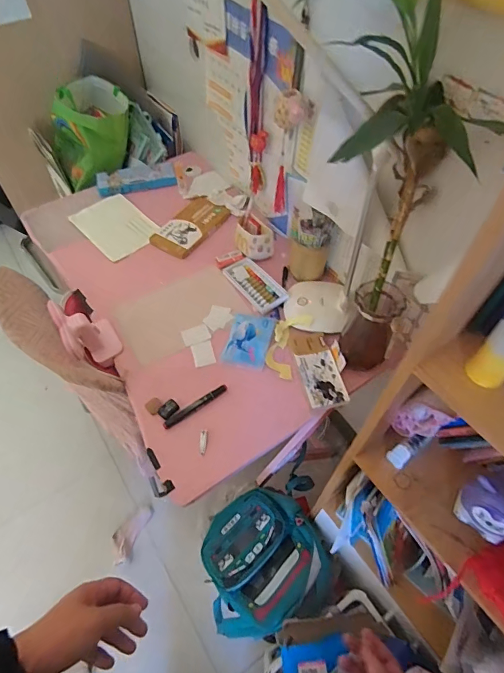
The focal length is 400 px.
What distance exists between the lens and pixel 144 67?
1.35 meters

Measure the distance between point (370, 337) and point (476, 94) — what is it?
402 millimetres

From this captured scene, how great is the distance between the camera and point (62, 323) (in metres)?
0.81

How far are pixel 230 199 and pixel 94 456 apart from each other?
1.09m

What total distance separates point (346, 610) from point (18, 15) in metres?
1.75

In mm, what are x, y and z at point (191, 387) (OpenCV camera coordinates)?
(-129, 109, 847)

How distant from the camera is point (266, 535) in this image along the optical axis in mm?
1006

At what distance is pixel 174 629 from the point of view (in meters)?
1.22

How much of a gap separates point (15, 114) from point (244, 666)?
1.80 m

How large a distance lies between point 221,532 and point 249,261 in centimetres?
72.0

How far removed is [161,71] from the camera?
4.330 ft

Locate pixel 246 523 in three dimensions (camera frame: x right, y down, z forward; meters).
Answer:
(-0.014, 0.491, 1.042)

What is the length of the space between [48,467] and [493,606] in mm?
1526

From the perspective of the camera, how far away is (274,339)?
89.8cm

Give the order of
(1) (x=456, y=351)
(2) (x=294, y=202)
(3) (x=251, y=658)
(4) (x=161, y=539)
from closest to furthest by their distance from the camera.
1. (1) (x=456, y=351)
2. (2) (x=294, y=202)
3. (3) (x=251, y=658)
4. (4) (x=161, y=539)

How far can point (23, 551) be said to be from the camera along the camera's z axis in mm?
1430

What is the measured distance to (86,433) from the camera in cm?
157.0

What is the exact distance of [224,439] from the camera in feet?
2.60

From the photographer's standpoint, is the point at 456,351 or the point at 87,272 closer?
the point at 456,351

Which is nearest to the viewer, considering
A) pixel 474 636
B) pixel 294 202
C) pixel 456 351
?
pixel 456 351

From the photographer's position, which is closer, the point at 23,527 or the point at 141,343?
the point at 141,343

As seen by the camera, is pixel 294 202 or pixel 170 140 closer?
pixel 294 202

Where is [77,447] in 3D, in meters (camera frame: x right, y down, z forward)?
(-0.689, 0.440, 1.569)
